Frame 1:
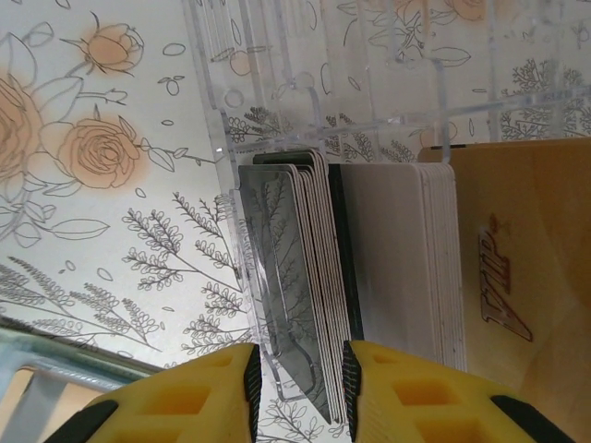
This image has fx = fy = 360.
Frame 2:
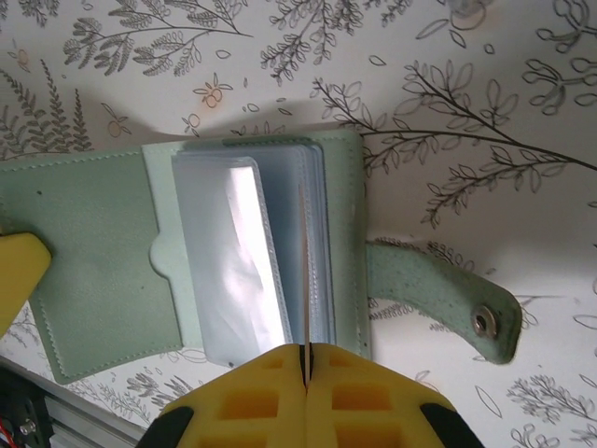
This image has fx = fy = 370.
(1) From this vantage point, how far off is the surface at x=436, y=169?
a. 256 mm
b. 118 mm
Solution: b
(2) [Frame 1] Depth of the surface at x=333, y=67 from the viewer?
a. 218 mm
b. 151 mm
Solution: b
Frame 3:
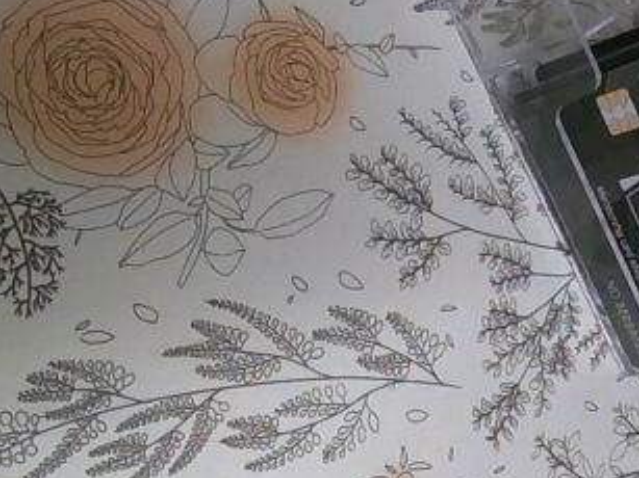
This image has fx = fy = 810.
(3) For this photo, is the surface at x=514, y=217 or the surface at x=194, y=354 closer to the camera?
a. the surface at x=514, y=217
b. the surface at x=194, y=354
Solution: b
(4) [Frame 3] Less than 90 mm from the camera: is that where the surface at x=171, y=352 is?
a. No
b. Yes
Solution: a
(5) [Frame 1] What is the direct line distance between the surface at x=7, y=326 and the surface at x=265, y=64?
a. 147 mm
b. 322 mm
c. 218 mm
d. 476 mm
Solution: a
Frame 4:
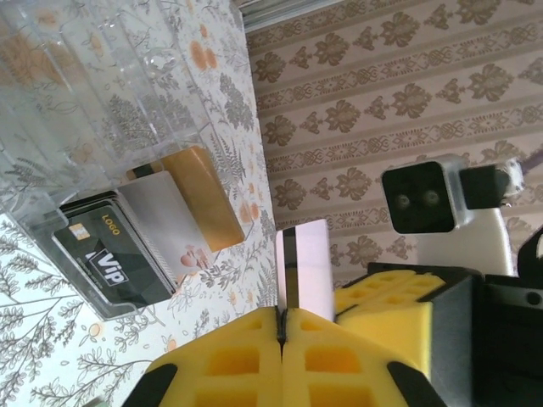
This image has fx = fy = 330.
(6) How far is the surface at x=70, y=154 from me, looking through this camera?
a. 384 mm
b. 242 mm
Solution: b
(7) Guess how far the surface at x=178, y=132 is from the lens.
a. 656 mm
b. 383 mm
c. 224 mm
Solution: b
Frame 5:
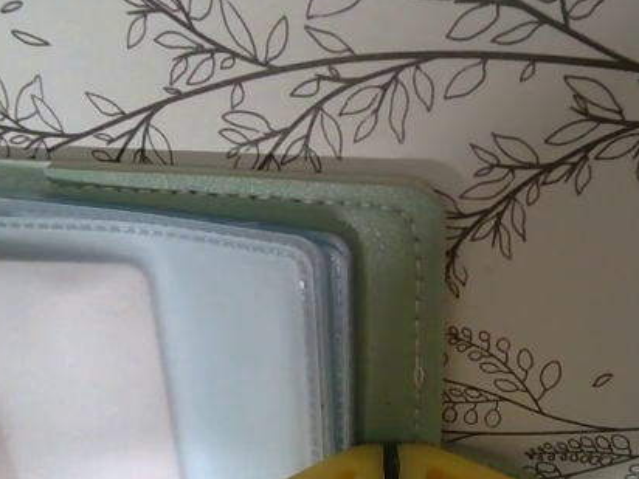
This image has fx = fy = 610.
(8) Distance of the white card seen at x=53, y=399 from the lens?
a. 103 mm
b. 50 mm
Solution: a
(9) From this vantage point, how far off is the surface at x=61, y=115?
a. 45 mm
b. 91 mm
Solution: b
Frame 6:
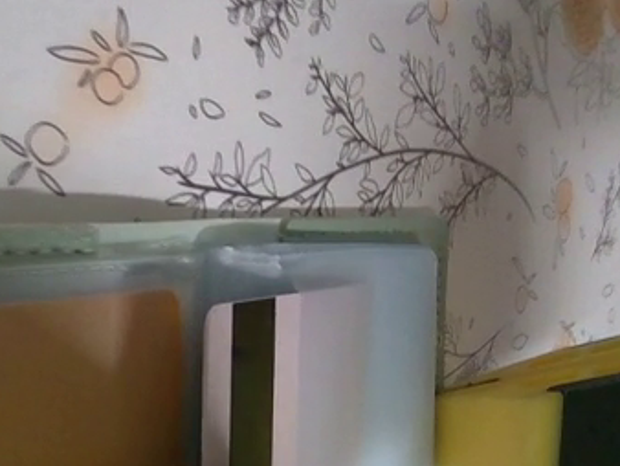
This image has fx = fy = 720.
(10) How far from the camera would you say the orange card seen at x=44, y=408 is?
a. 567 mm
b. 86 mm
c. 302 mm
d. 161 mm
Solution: b
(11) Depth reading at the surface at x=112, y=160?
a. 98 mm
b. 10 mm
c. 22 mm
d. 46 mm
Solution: a
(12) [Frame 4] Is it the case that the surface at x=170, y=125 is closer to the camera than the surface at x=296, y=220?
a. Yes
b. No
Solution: a
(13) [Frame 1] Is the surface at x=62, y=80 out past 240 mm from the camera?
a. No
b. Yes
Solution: a
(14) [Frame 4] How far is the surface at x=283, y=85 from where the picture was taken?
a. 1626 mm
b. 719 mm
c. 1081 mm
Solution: b
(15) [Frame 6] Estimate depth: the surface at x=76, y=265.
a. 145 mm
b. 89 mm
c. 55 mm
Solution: b
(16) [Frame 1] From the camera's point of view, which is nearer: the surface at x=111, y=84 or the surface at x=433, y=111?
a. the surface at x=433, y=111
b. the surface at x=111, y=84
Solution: b
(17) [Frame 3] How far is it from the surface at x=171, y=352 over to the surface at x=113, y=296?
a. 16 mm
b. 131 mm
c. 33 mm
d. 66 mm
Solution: a
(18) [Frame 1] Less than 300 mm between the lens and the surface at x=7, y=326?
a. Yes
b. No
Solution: a
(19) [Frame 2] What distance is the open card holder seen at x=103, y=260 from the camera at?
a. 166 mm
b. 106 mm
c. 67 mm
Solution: a
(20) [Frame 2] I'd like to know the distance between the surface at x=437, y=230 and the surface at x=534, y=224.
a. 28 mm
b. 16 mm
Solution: a
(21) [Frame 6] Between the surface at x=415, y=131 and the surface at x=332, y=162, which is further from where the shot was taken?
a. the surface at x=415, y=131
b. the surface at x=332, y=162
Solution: a
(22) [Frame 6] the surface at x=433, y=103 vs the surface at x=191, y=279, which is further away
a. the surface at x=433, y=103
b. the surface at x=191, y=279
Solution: a
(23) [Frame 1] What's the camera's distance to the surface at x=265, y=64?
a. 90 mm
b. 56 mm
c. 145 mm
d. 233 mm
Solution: c
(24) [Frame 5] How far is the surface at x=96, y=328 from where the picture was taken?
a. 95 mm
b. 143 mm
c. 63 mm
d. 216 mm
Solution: a
